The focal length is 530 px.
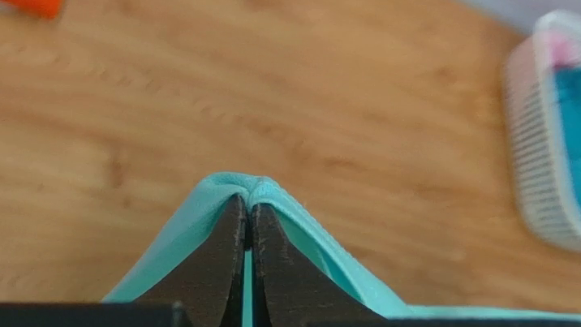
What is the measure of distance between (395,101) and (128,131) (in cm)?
38.7

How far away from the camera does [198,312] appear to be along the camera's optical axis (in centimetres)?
7.3

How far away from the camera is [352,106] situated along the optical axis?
699 mm

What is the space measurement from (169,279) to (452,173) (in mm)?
713

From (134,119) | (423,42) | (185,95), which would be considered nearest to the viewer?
(134,119)

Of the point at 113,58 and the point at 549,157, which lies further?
the point at 549,157

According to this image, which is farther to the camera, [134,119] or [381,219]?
[381,219]

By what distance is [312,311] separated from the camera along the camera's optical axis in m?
0.076

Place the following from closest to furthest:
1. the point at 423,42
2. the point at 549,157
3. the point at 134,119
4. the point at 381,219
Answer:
the point at 134,119 < the point at 381,219 < the point at 549,157 < the point at 423,42

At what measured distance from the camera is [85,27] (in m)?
0.532

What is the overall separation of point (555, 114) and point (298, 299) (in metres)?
0.797

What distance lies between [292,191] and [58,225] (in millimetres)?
256

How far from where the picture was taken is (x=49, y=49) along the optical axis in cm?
50.4

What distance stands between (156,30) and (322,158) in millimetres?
246

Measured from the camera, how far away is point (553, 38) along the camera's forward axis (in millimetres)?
870

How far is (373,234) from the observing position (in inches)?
25.45

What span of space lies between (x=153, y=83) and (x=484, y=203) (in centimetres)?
49.4

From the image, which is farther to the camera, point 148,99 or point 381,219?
point 381,219

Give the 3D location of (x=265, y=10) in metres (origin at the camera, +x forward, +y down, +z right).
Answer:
(0.676, -0.198, -0.033)

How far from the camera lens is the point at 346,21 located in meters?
0.750

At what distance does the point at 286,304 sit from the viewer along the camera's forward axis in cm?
7.8

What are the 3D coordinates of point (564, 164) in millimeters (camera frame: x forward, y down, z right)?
(813, 1, 406)

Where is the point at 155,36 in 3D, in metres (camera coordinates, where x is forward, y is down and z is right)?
(0.575, -0.142, -0.152)
